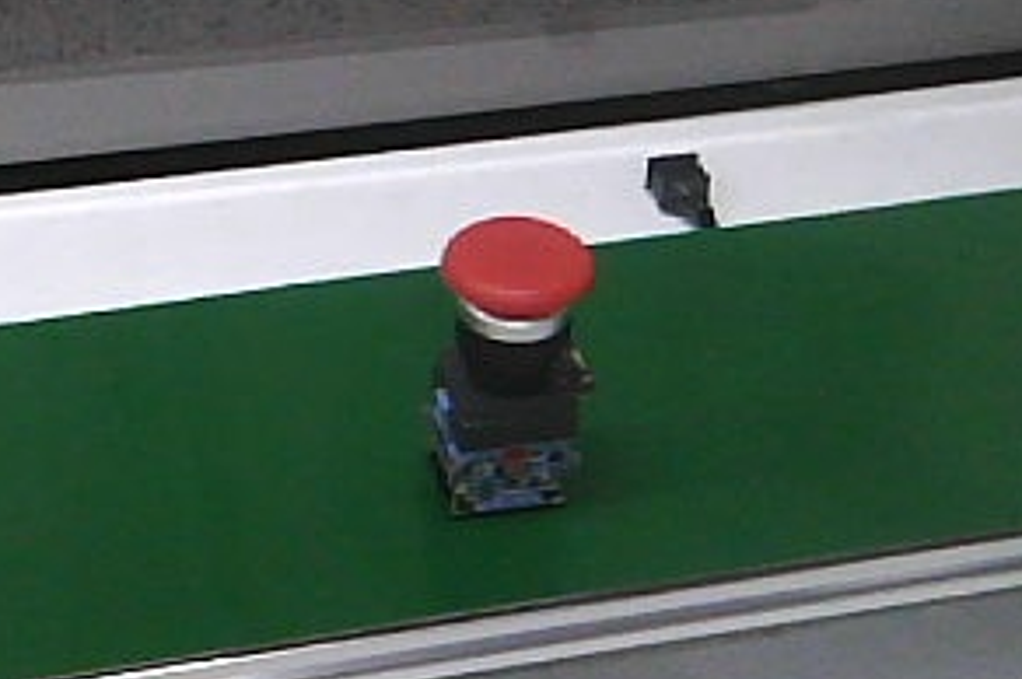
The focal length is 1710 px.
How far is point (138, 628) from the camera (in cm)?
43.3
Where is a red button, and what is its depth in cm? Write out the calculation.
Pixel: (519, 271)
Edges: (446, 269), (593, 269)
Size in the image = 593 - 446 = 147 px
Physical size ≈ 3.6 cm
Distance from the camera = focal length × physical size / size in the image = 1710 × 3.6 / 147 = 41.9 cm
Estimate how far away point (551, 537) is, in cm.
45.3
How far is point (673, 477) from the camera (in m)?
0.468
